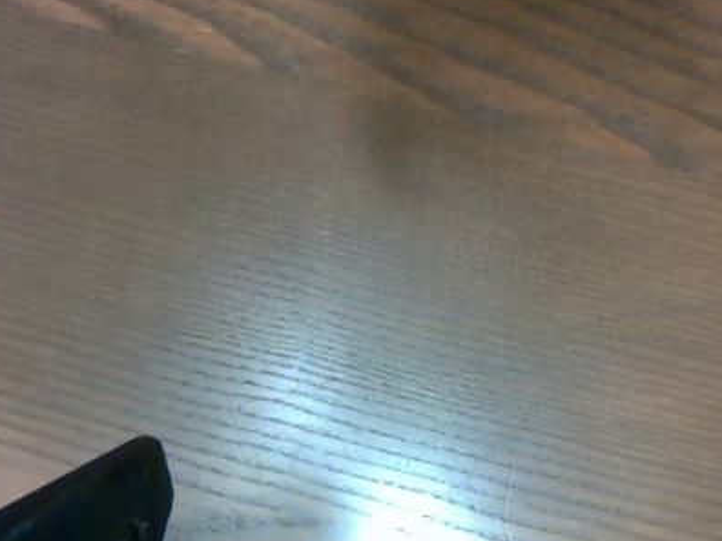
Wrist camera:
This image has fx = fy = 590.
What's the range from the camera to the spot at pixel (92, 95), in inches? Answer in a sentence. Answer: From the lens, the spot at pixel (92, 95) is about 9.9 in away.
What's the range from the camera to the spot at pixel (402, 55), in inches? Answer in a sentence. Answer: From the lens, the spot at pixel (402, 55) is about 9.2 in away.
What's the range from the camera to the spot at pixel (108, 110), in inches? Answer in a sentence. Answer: From the lens, the spot at pixel (108, 110) is about 9.9 in away.
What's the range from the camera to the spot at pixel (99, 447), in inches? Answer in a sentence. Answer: From the lens, the spot at pixel (99, 447) is about 10.7 in away.
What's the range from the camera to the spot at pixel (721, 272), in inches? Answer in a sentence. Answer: From the lens, the spot at pixel (721, 272) is about 9.1 in away.
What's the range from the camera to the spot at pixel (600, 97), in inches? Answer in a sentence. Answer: From the lens, the spot at pixel (600, 97) is about 9.0 in away.
